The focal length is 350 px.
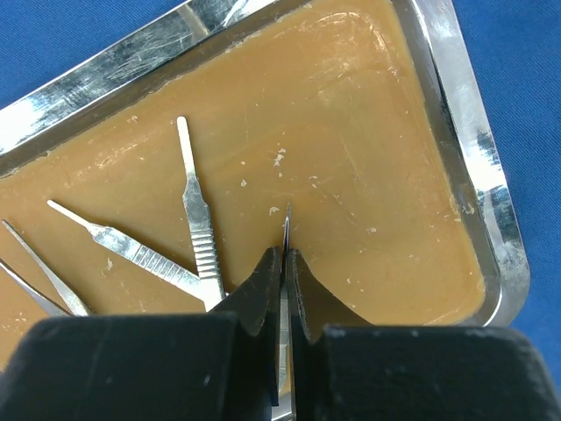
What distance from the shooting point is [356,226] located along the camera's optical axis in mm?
149

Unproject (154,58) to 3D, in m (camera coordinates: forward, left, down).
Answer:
(0.114, 0.044, -0.053)

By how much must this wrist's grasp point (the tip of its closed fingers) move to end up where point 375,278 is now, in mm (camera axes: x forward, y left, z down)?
(9, -42, 11)

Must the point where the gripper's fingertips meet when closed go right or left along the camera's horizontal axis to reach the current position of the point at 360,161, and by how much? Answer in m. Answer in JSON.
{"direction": "right", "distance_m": 0.031}

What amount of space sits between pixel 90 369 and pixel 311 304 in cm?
6.1

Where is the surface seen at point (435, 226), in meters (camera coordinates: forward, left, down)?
(0.151, -0.065, 0.005)

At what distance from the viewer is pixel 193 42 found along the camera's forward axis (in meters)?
0.115

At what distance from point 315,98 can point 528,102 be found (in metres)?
0.083

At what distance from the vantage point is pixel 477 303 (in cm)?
16.6

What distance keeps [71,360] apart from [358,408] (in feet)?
0.086

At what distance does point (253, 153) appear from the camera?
13.6 centimetres

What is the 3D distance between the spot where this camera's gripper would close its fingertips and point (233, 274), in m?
0.024

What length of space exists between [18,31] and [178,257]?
0.325ft

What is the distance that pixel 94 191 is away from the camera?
0.137 metres

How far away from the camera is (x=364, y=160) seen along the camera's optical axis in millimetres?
139

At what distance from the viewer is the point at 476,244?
15.3cm

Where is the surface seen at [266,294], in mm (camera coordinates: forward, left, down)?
(94, 6, 21)

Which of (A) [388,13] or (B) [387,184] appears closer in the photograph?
(A) [388,13]

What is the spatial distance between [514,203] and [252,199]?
0.111 m

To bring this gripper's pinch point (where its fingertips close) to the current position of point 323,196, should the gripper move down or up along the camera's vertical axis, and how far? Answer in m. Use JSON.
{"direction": "up", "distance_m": 0.026}

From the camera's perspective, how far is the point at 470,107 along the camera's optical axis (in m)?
0.128

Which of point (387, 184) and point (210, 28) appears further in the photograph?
point (387, 184)

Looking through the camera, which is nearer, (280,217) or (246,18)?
(246,18)

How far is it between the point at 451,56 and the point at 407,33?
0.018 metres

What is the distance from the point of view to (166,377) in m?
0.030
